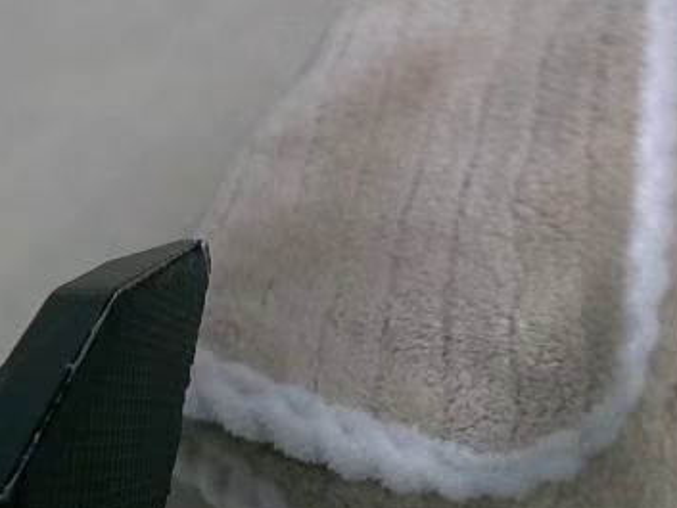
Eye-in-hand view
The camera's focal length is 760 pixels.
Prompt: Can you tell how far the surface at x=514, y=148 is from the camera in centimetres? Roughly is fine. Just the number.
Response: 15

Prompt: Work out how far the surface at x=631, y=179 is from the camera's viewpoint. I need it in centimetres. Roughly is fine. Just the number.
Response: 14

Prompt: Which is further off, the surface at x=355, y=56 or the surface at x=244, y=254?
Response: surface at x=355, y=56

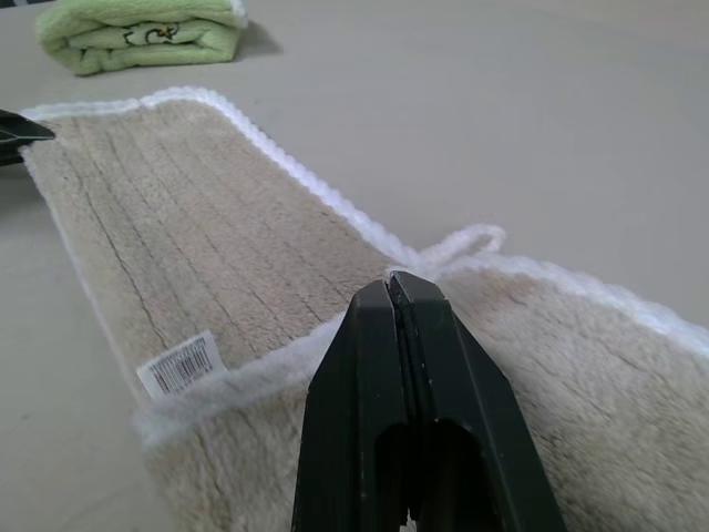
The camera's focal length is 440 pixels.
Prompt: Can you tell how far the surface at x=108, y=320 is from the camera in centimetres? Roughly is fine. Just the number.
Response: 14

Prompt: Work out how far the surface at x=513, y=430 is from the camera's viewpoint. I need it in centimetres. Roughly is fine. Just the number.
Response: 6

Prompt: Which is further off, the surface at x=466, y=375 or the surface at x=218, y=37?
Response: surface at x=218, y=37

